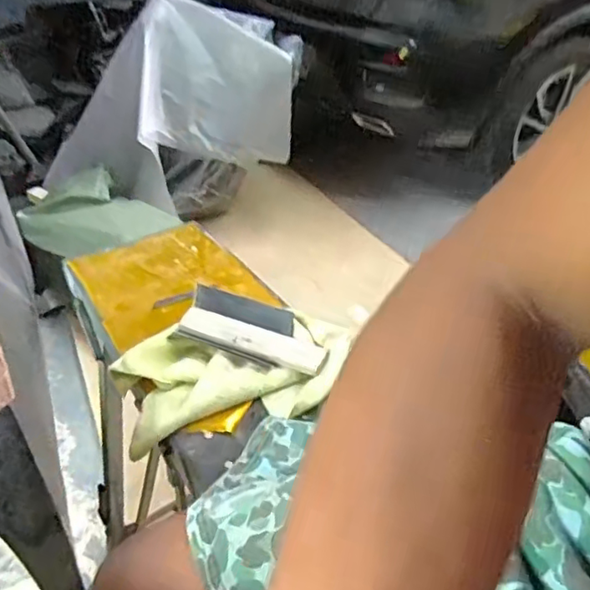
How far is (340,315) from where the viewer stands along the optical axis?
6.724 ft

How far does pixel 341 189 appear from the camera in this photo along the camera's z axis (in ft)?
8.995

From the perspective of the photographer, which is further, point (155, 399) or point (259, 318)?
point (259, 318)

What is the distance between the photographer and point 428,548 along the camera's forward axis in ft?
0.580

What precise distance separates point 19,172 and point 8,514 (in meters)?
2.135

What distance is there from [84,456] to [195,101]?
4.237 feet

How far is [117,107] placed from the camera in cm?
228.1

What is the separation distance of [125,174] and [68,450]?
1240 millimetres

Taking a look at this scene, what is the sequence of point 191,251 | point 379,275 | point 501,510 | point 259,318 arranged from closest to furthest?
point 501,510
point 259,318
point 191,251
point 379,275

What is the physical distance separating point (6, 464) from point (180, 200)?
62.86 inches

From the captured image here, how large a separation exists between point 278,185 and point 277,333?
1809 millimetres

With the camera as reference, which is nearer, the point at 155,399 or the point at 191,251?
the point at 155,399

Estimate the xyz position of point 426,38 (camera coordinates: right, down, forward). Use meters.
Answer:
(0.489, -0.959, 2.382)

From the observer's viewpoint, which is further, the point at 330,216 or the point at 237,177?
the point at 330,216

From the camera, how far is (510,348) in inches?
8.09

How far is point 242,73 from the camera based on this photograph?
219.1 cm

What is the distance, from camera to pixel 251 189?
2472 mm

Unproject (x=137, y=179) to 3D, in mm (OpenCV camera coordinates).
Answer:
(-625, -457, 2385)

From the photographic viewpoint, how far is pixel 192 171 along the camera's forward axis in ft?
7.617

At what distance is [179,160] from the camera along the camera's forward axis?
2.264 m

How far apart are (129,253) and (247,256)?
47.17 inches

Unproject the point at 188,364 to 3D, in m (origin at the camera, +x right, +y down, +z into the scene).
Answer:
(-0.130, 0.085, 0.727)

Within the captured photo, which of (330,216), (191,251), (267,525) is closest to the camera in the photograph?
(267,525)
